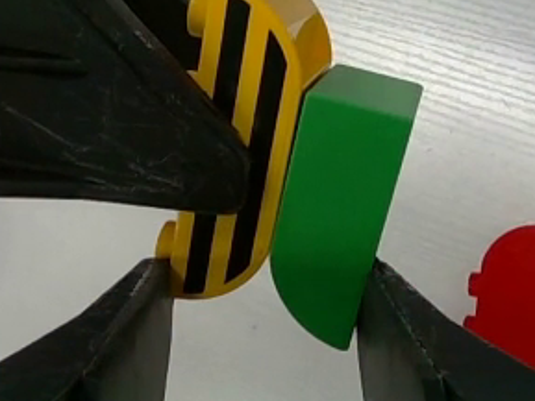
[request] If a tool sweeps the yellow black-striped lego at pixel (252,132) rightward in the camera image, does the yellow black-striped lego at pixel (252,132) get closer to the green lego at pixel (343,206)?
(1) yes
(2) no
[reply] (1) yes
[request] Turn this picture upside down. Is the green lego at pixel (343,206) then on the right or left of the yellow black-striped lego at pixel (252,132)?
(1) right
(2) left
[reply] (2) left
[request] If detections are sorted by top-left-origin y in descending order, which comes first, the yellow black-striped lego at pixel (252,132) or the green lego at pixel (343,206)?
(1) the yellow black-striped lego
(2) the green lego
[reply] (2) the green lego
